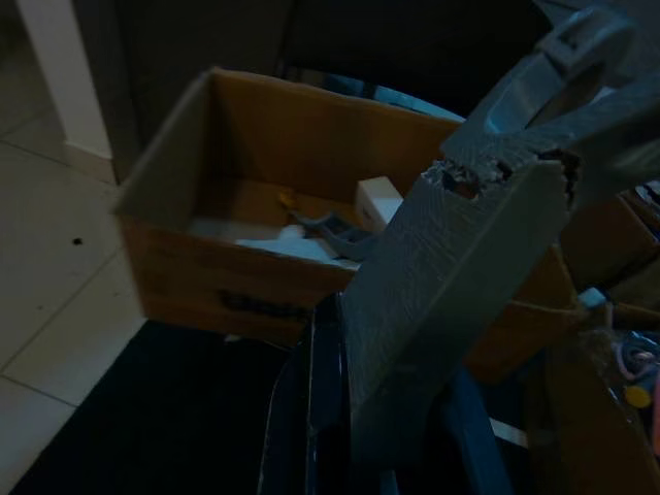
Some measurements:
Prompt: From the camera, how far is pixel 119,215? Use cm. Reply in plain English.
Response: It's roughly 32.2 cm from the lens.

Prompt: From the camera, how far is pixel 224,309? Use cm. Reply in plain English.
Response: It's roughly 39.6 cm from the lens.

Prompt: From the camera, how far is pixel 131,38? Use cm. Reply in plain English.
Response: It's roughly 92.0 cm from the lens.

